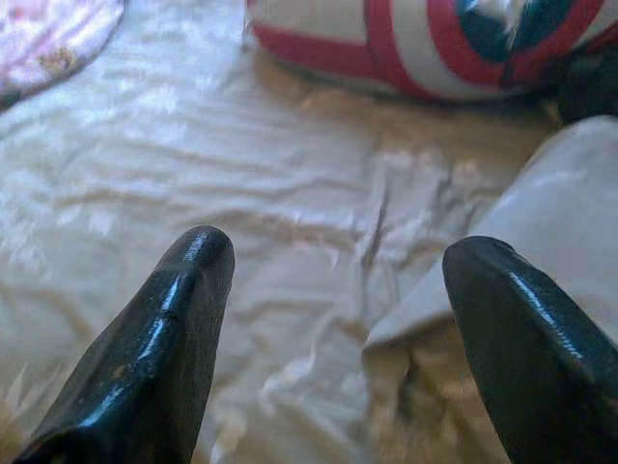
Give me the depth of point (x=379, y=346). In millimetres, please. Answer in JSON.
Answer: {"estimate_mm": 341}
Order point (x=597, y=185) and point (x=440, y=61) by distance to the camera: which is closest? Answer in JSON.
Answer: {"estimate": "point (x=597, y=185)"}
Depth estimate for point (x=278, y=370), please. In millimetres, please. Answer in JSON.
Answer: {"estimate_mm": 371}
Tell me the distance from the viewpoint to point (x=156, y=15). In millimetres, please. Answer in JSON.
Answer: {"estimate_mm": 890}
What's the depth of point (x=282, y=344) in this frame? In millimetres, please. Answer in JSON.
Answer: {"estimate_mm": 390}
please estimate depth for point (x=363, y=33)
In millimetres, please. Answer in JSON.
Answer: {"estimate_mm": 675}
